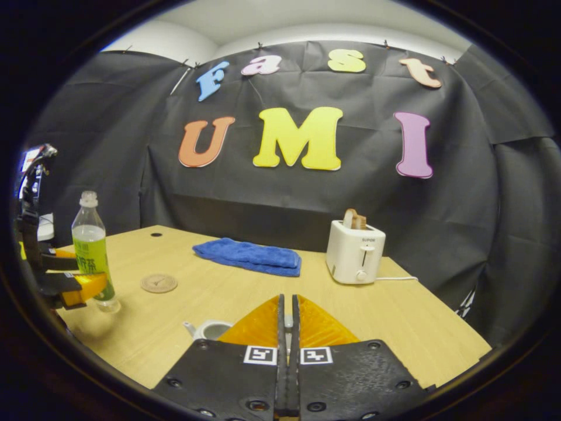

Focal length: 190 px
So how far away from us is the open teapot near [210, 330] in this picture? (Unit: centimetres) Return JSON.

{"estimate_cm": 17.8}

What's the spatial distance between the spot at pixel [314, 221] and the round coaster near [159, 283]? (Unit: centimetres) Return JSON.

{"estimate_cm": 55.1}

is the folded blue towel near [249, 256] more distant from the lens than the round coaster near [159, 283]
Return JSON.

{"estimate": true}

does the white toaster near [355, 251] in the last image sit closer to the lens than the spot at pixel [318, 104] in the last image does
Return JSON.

{"estimate": true}

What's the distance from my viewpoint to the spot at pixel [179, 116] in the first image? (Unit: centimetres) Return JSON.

{"estimate_cm": 84.1}

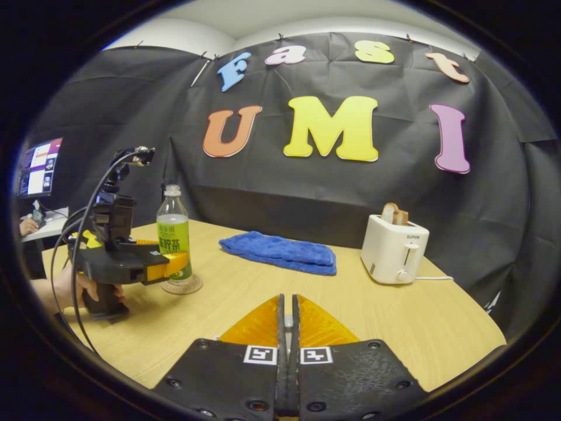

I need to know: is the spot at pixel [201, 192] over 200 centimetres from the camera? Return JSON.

{"estimate": false}

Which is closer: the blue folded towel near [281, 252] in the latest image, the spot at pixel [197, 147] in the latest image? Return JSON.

{"estimate": "blue folded towel near [281, 252] in the latest image"}

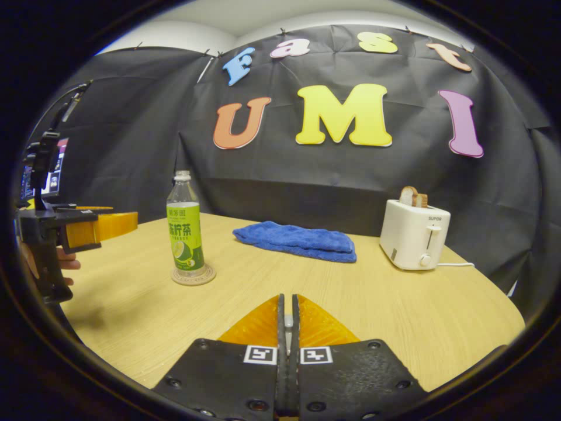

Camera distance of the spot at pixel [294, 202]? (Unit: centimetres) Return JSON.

{"estimate_cm": 68.4}

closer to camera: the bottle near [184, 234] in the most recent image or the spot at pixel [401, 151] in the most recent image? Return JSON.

{"estimate": "bottle near [184, 234] in the most recent image"}

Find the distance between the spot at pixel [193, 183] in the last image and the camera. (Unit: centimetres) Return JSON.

{"estimate_cm": 91.5}

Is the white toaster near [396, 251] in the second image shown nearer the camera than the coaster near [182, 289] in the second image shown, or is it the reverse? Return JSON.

{"estimate": "coaster"}

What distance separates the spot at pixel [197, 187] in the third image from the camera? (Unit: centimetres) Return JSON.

{"estimate_cm": 90.4}

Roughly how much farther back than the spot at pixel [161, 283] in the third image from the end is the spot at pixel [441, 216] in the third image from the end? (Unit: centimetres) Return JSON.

{"estimate_cm": 16.2}

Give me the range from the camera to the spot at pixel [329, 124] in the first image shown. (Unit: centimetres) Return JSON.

{"estimate_cm": 63.6}

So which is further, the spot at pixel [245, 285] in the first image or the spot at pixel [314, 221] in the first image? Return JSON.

{"estimate": "spot at pixel [314, 221] in the first image"}

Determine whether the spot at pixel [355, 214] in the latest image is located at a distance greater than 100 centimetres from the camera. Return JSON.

{"estimate": false}

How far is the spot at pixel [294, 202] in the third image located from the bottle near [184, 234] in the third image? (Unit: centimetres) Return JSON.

{"estimate_cm": 45.5}

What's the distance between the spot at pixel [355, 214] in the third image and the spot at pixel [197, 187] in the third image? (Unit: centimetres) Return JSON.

{"estimate_cm": 77.4}

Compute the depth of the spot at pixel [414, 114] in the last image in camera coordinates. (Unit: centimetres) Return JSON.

{"estimate_cm": 42.9}

